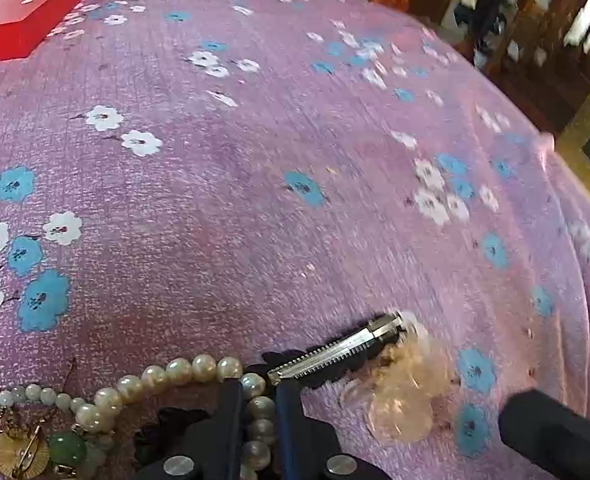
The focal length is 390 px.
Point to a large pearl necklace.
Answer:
(201, 373)

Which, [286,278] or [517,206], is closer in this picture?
[286,278]

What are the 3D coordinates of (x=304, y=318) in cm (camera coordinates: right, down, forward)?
(0.4, 3.1, 15.2)

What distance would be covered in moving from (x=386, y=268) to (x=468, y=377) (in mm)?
65

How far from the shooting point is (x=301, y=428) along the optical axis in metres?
0.09

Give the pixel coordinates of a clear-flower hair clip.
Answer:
(383, 367)

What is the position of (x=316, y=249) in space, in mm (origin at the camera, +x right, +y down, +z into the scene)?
(10, 4, 177)

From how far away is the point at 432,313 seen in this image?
17.3 cm

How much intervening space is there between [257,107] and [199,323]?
6.30 inches

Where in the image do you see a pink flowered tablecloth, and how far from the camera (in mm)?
(201, 173), 190 mm

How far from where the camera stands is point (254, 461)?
101 mm

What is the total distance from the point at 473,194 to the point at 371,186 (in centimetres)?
8.9

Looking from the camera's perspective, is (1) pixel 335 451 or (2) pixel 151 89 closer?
(1) pixel 335 451

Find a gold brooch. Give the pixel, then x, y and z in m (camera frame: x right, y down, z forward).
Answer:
(26,452), at (-0.085, 0.065, 0.086)

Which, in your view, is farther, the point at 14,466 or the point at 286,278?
the point at 286,278

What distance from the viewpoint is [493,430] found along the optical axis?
0.462 feet

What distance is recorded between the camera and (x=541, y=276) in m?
0.22

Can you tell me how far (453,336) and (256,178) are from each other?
0.413 feet

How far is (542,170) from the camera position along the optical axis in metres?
0.31

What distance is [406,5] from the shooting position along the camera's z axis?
349.6cm

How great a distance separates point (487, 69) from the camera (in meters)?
2.43
